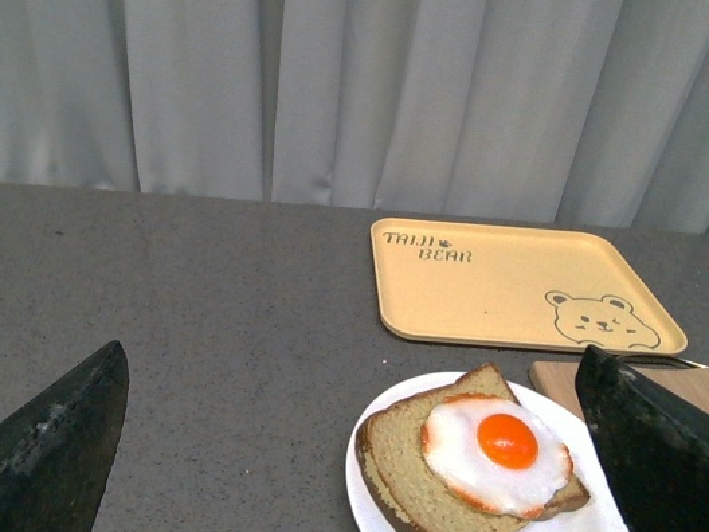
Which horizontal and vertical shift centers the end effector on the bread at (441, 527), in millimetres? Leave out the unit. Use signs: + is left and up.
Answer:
[-73, -222]
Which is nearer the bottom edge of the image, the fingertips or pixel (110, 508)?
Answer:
pixel (110, 508)
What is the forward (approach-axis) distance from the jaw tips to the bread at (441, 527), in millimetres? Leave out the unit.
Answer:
113
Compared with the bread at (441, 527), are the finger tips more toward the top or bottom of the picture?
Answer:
top
